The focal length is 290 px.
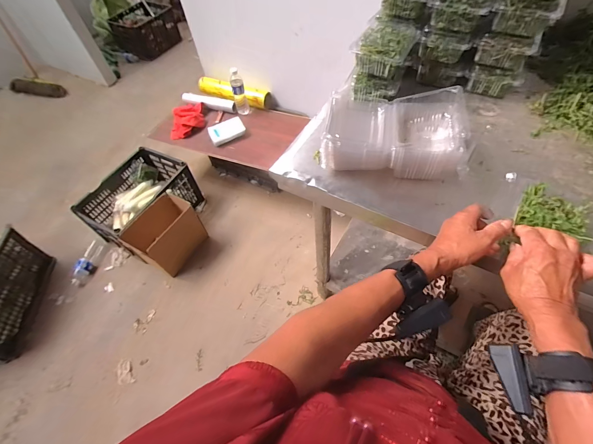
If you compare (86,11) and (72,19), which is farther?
(86,11)

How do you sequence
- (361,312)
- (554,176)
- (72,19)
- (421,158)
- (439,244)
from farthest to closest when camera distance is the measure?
(72,19) → (554,176) → (421,158) → (439,244) → (361,312)

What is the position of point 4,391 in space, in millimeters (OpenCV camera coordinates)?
(-1144, 667, 1138)

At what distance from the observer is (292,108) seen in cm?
152.6

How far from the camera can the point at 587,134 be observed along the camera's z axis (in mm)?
577

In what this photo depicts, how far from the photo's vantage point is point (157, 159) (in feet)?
4.722

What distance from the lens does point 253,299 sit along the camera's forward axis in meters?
1.258

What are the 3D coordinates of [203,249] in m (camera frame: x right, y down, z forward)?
(-0.450, 0.134, 1.403)

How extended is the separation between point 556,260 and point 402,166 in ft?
0.813

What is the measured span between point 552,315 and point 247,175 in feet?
4.682

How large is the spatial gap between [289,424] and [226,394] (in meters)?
0.055

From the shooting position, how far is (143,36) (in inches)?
80.75

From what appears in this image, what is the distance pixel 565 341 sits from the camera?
297 millimetres

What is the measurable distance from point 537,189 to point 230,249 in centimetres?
117.9

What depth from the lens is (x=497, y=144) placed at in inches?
22.39

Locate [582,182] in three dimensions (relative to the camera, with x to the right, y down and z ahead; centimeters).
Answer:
(51.3, -7.1, 52.1)

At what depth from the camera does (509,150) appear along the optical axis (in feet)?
1.847

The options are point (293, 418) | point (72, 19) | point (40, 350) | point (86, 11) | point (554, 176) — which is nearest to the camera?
point (293, 418)

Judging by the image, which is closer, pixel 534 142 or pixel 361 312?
pixel 361 312

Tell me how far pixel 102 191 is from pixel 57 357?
2.353ft

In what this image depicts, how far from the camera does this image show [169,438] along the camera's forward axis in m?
0.194

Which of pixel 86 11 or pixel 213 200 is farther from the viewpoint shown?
pixel 86 11

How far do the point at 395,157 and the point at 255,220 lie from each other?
1.091 metres
